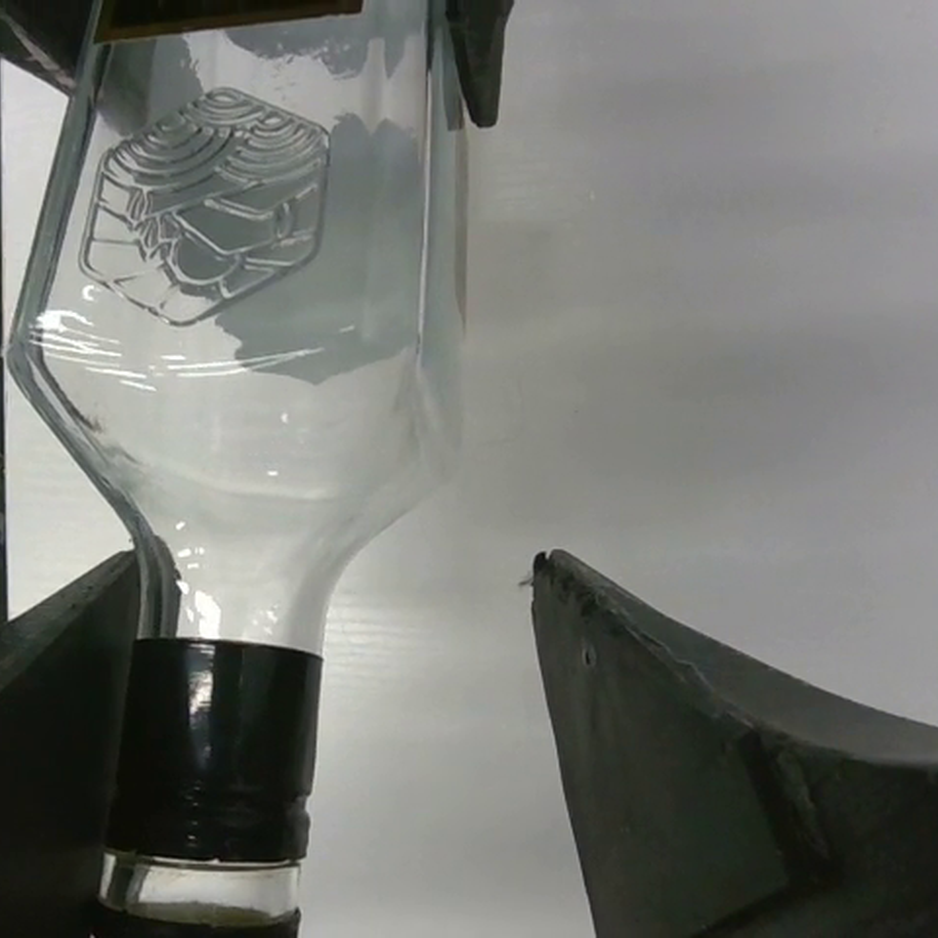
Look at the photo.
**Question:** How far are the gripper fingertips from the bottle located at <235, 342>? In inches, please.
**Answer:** The distance from the fingertips to the bottle located at <235, 342> is 1.8 in.

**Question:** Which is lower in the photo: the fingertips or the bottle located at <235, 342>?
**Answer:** In the photo, the fingertips appear lower than the bottle located at <235, 342>.

